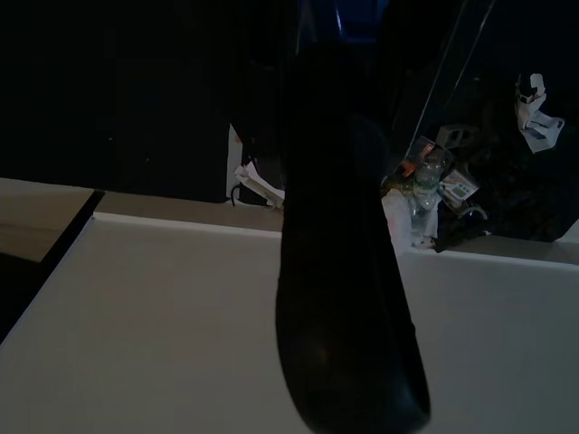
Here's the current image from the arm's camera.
The z-distance from the camera to point (77, 242) is 81 centimeters.
The distance between the lens and point (282, 301) is 7 centimeters.
Point (404, 126) has a depth from the camera of 8 centimeters.
Measured from the camera, the closer of point (402, 410) and point (488, 198) is point (402, 410).
The image puts point (363, 382) at a depth of 6 centimeters.
Point (340, 417) lies at roughly 6 centimeters from the camera.
In the real scene, point (340, 417) and point (402, 410) are separated by 1 centimeter, point to point.
